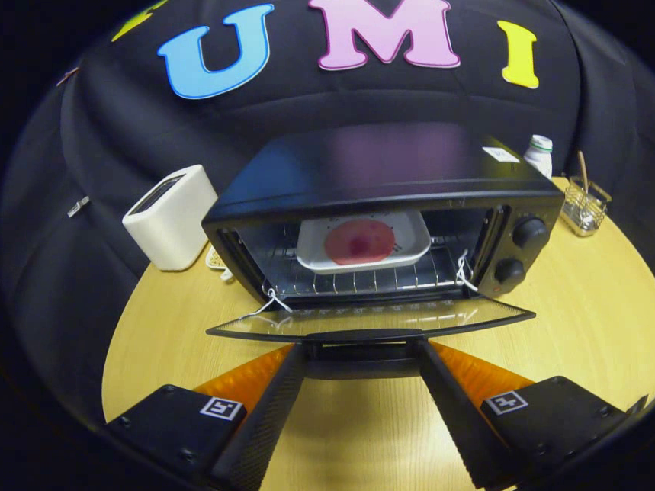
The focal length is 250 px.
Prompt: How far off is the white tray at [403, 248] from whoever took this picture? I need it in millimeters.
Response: 252 millimetres

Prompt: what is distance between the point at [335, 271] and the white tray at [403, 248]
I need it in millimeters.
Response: 76 millimetres

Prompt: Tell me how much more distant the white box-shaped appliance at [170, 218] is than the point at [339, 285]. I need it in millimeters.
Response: 106 millimetres

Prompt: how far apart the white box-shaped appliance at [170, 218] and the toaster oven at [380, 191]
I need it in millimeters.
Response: 377 millimetres

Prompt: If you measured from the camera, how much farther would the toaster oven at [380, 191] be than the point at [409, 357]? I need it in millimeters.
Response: 24 millimetres

